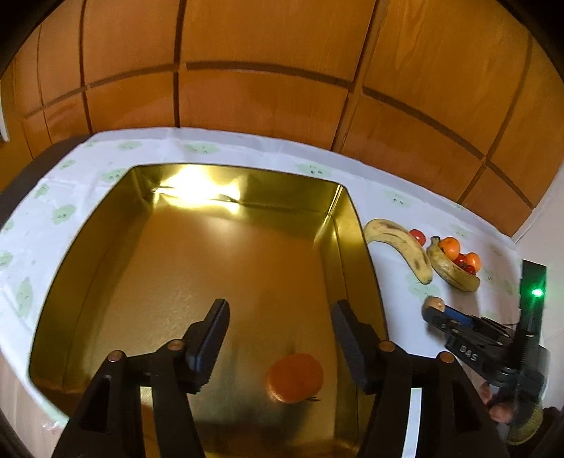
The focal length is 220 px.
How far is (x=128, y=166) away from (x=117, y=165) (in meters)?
0.035

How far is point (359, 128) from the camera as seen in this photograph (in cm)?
38.3

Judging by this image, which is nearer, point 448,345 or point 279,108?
point 448,345

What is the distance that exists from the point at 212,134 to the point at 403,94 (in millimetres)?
404

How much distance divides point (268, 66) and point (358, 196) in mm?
306

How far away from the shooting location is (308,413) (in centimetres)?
13.6

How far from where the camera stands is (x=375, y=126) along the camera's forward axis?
36.9cm

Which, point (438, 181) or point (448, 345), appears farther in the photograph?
point (438, 181)

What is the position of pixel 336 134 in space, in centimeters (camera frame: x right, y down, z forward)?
(12.1, -23.6, 40.7)

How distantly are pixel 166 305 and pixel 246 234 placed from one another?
0.380 feet

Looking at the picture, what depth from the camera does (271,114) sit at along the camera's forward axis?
392 mm

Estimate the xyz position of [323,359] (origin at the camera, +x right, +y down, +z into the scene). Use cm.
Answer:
(3.8, 10.0, 16.9)

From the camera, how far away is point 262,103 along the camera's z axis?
1.229 feet

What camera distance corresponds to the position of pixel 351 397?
144 millimetres

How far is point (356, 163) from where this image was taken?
1.347ft

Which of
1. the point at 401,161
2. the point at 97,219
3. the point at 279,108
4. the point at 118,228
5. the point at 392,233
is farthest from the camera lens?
the point at 401,161

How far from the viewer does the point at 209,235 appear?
23.0cm

